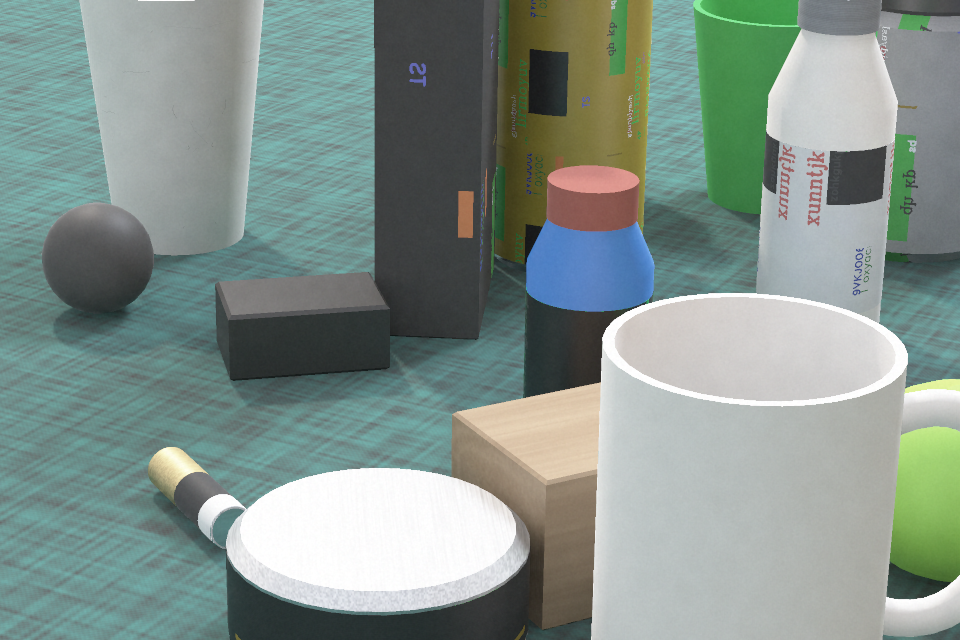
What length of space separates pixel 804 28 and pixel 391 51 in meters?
0.151

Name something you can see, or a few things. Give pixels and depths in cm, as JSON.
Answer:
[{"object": "bottle", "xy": [829, 162], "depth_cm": 82.5}, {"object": "ball", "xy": [97, 258], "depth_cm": 85.4}]

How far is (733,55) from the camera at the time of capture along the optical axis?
977mm

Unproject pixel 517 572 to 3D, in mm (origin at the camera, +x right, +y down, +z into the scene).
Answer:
(10, 69, 617)

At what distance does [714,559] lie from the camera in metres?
0.558

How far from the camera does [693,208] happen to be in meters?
1.012

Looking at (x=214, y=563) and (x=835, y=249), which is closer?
(x=214, y=563)

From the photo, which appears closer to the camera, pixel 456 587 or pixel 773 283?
pixel 456 587

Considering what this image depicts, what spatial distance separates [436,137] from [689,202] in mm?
219

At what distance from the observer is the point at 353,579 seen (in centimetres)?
60.2

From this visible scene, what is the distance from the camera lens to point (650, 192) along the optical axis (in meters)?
1.033

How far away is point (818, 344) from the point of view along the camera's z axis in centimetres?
60.8

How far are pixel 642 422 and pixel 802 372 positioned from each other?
0.074 m

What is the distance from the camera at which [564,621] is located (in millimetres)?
651

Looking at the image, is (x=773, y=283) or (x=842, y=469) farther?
(x=773, y=283)

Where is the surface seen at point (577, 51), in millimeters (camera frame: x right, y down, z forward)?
(38, -105, 888)

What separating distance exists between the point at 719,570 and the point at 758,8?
518mm

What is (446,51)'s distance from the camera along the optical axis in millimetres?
819
